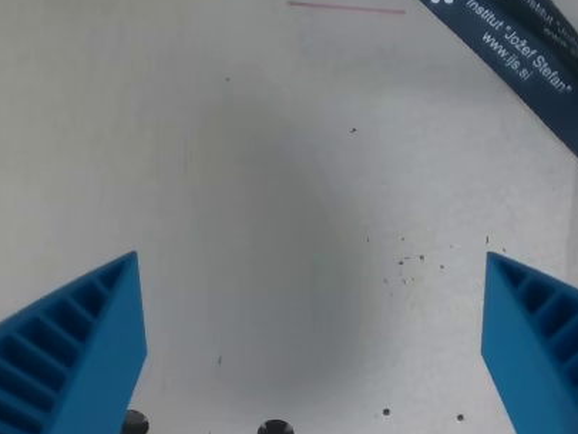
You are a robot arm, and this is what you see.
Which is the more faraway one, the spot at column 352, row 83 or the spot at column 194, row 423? spot at column 194, row 423
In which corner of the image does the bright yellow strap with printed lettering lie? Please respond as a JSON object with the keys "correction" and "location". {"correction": "The strap with printed lettering is dark navy, not bright yellow.", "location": "upper right corner"}
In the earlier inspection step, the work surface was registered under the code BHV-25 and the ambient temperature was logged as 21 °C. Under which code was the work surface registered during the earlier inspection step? The work surface was registered under the code BHV-25.
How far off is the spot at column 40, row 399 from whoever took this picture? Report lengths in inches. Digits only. 4.6
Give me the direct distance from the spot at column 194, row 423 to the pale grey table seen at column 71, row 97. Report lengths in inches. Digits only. 6.5
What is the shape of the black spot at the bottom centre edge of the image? The black spot is round.
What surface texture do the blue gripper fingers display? The blue gripper fingers display a series of parallel ribs with dark gaps between them.
